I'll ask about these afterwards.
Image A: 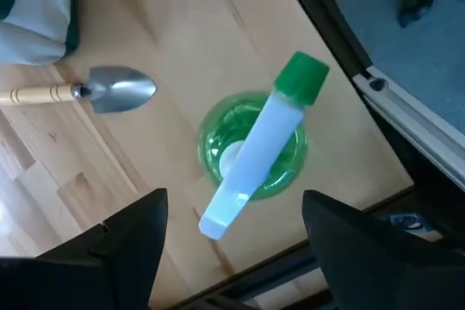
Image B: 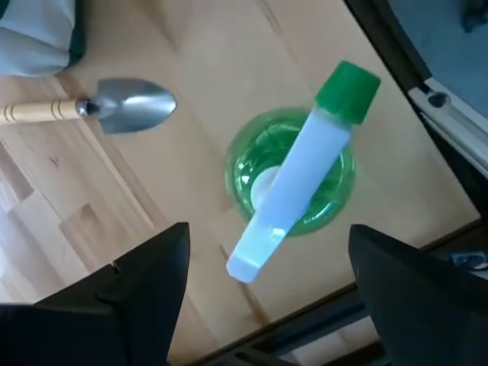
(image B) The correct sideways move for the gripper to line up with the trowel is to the left.
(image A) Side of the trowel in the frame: left.
